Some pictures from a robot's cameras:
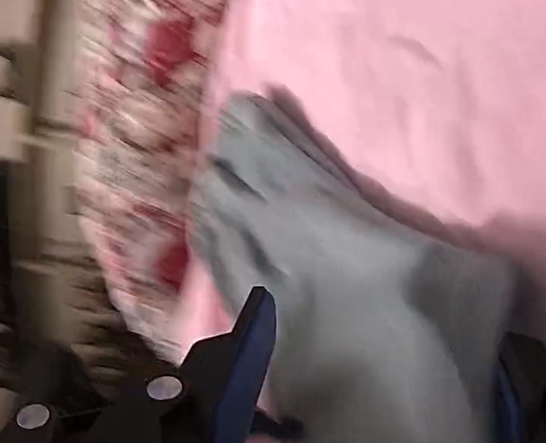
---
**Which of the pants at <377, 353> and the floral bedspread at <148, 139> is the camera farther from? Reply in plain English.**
The floral bedspread is the more distant one.

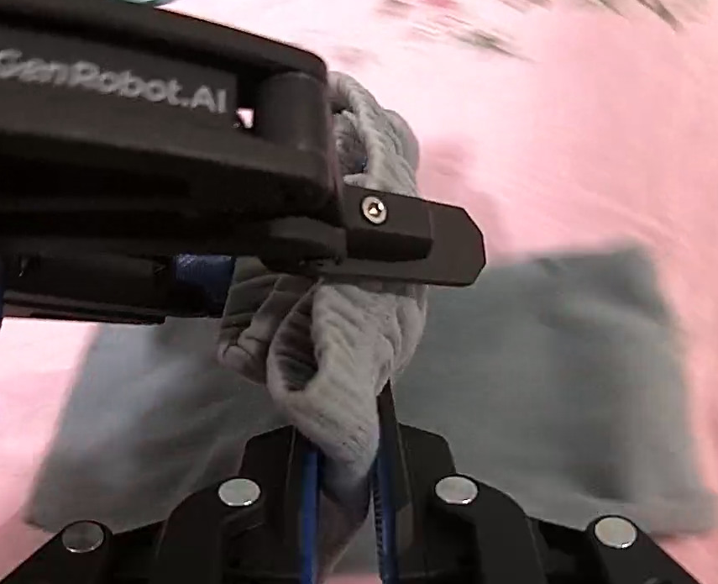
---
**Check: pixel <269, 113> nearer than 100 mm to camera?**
yes

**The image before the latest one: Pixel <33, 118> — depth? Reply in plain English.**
2279 mm or so.

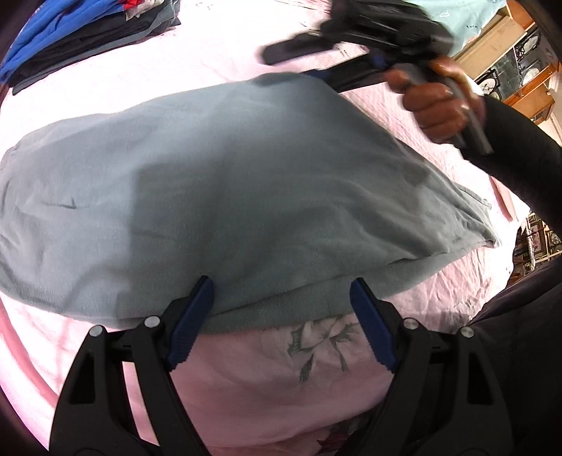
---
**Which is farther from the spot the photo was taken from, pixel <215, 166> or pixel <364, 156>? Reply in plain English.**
Pixel <364, 156> is the farther one.

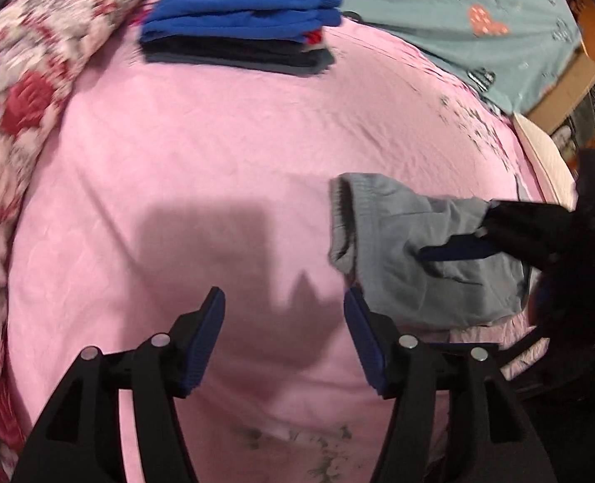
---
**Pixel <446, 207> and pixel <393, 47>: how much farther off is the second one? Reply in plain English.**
It's 185 mm farther away.

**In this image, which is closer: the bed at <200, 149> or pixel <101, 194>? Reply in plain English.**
Going with pixel <101, 194>.

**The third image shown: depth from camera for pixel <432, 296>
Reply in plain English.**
The depth is 171 mm.

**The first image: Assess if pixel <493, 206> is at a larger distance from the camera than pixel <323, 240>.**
no

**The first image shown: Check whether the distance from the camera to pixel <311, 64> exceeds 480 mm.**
no

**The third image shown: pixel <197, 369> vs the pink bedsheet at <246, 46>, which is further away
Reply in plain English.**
That's the pink bedsheet at <246, 46>.

